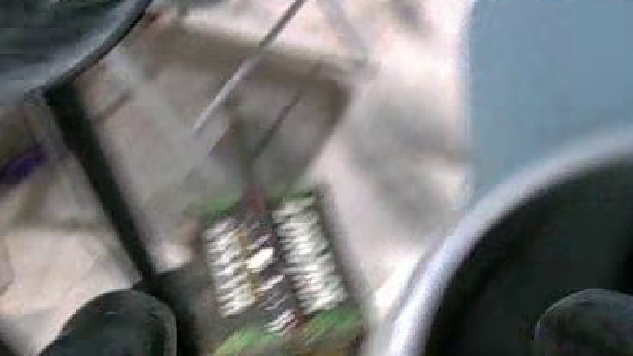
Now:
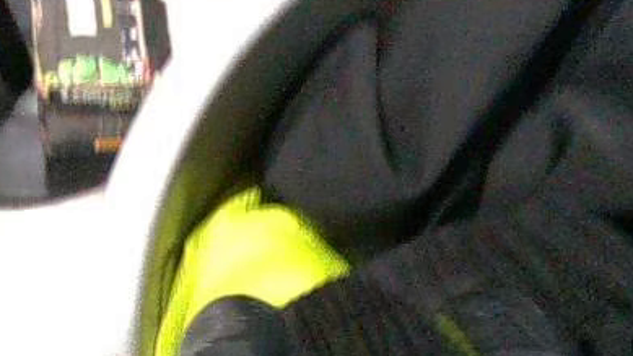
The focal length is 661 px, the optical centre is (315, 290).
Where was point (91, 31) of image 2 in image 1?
[237, 309]
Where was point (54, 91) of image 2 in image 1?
out of view
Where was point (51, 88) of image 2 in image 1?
out of view
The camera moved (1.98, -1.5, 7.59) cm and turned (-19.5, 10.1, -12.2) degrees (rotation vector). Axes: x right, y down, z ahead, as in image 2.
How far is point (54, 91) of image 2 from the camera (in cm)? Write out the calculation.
In image 1: out of view, so can't triangulate
Estimated depth ~ 60.3 cm
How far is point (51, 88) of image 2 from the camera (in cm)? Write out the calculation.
In image 1: out of view, so can't triangulate
Estimated depth ~ 60.2 cm
